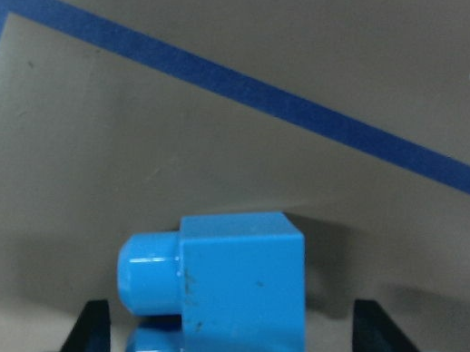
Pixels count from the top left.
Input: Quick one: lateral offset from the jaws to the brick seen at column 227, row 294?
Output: Left by 0.5 centimetres.
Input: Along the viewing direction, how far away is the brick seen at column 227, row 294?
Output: 11.8 centimetres.
